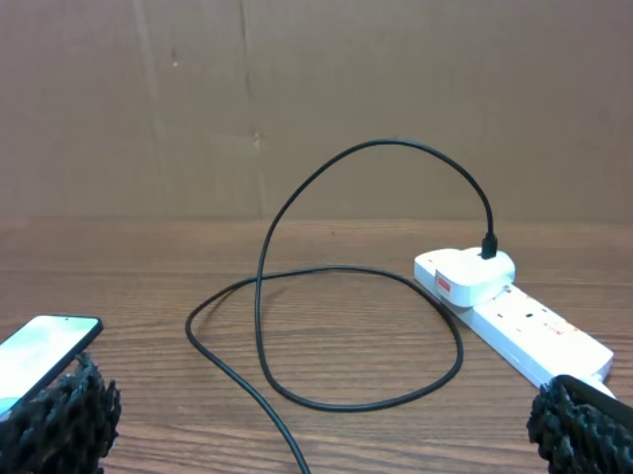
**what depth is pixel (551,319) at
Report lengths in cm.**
35.3 centimeters.

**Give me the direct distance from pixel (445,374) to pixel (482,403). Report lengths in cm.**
3.6 centimeters.

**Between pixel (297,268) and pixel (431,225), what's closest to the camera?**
Pixel (297,268).

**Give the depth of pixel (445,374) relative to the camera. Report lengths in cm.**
34.4 centimeters.

